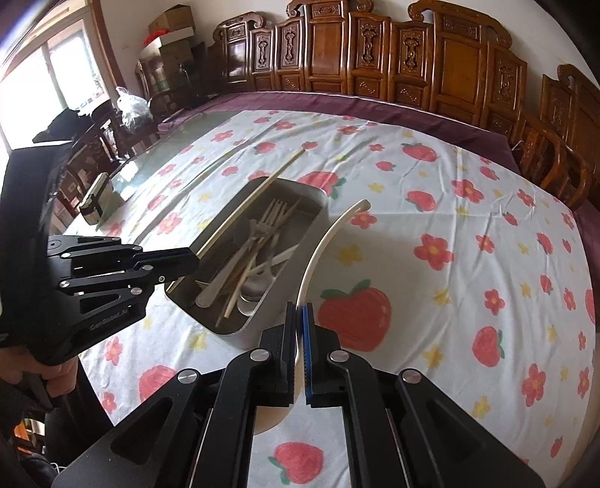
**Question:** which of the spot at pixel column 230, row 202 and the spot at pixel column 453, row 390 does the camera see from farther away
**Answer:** spot at pixel column 230, row 202

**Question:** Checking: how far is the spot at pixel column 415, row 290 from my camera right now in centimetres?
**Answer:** 24.1

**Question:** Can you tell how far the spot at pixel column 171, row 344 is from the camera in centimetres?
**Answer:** 23.8

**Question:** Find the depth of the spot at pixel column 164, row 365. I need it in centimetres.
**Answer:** 22.2

